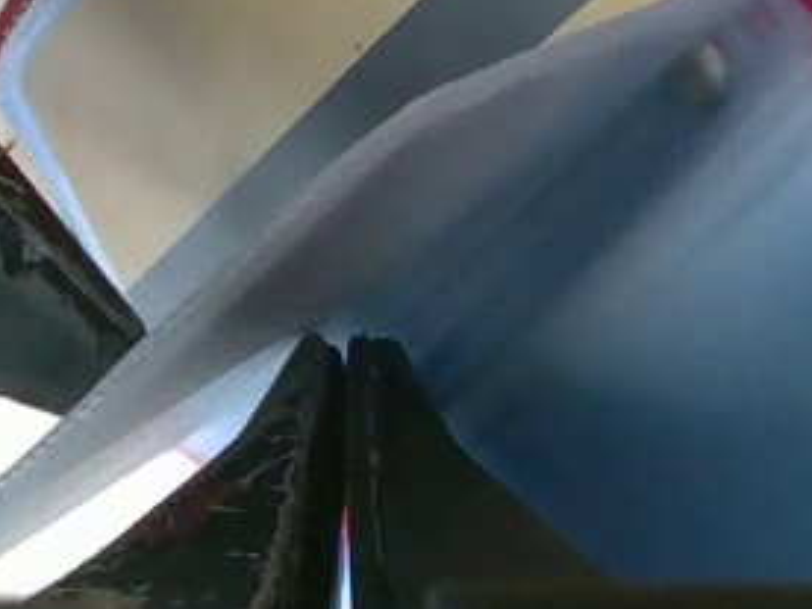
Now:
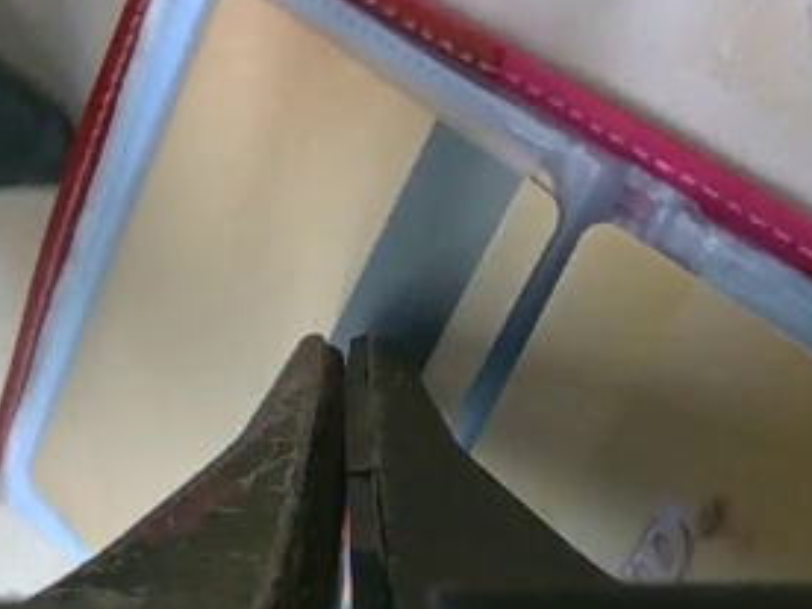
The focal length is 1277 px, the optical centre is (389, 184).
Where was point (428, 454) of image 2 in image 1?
on the gripper
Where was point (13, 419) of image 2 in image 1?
hidden
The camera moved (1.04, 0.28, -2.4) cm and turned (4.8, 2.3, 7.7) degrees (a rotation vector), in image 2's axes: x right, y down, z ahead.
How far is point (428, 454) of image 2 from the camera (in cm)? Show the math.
Match in image 1: it moves with the camera, so can't triangulate
Estimated depth ≈ 10.4 cm
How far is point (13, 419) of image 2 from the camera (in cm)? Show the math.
Match in image 1: hidden, so can't triangulate
Estimated depth ≈ 20.4 cm
